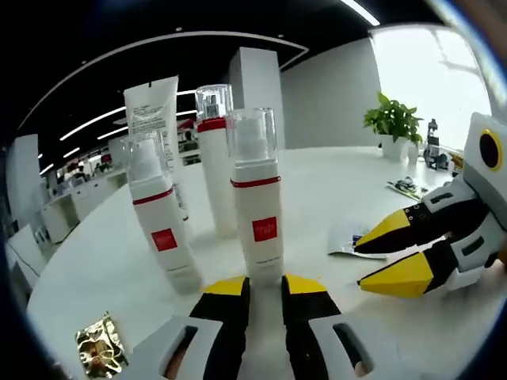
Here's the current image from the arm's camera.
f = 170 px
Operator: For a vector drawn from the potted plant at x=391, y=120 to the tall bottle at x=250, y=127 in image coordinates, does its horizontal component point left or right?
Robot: left
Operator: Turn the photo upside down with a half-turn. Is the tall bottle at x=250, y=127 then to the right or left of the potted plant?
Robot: right
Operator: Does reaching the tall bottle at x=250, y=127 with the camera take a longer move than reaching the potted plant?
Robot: no
